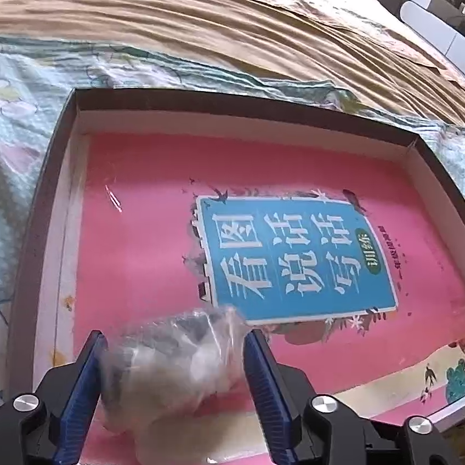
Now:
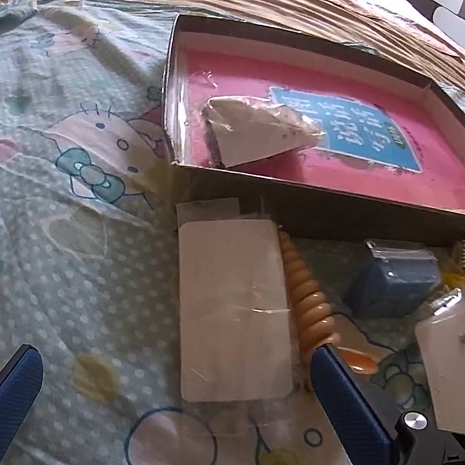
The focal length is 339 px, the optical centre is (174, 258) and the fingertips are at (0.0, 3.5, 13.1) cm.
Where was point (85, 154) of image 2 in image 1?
out of view
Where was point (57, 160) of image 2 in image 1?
out of view
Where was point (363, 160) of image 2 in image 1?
[318, 323]
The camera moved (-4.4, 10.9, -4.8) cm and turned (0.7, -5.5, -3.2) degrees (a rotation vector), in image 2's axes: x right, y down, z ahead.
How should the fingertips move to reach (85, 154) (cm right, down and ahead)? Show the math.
Same point in image 1: out of view, so can't triangulate
Estimated depth ≈ 18.3 cm
Right of the camera ≈ -5.1 cm
Down from the camera ≈ -5.9 cm
From the fingertips = (right, down, depth) - fingertips = (-5.1, -5.9, 18.3) - (0.0, 3.5, 13.1) = (-5.1, -9.4, 5.2) cm
Between the fingers? no
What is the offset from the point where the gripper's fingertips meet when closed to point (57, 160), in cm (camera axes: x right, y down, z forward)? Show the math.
Same point in image 1: out of view, so can't triangulate
Estimated depth ≈ 17.8 cm
Right of the camera ≈ -6.6 cm
Down from the camera ≈ -5.6 cm
From the fingertips = (right, down, depth) - fingertips = (-6.6, -5.6, 17.8) - (0.0, 3.5, 13.1) = (-6.6, -9.1, 4.7) cm
Between the fingers? no
